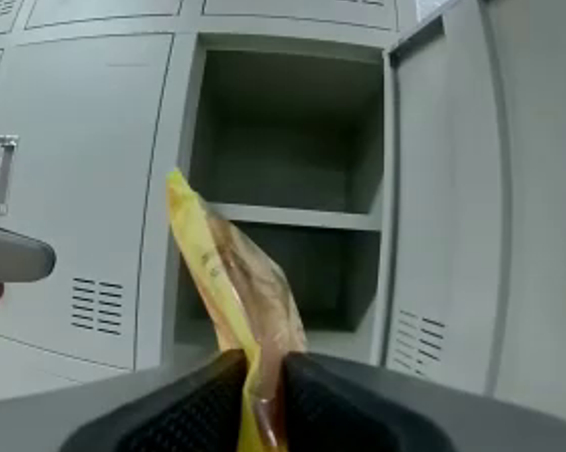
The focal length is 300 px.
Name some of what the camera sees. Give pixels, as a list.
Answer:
- yellow snack packet (225, 289)

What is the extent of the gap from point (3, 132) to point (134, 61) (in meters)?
0.215

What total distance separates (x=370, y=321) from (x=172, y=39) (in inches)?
20.16

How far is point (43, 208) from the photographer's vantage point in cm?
31.7

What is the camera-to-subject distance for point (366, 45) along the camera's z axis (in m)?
0.338

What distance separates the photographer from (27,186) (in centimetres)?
31.6

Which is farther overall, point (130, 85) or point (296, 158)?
point (296, 158)

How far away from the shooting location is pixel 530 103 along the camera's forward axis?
185 millimetres

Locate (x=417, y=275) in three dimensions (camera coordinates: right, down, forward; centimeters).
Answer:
(13.7, 5.2, 30.0)

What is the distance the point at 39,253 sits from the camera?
15.4cm

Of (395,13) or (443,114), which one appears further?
(395,13)

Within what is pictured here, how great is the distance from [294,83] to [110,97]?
28.4 cm

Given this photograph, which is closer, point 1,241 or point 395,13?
point 1,241

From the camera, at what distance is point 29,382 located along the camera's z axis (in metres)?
0.312

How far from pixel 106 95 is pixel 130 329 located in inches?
11.12

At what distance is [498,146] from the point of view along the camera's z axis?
207 millimetres

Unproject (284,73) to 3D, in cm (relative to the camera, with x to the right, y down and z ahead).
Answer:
(0.3, -23.2, 43.0)

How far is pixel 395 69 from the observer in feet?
1.107
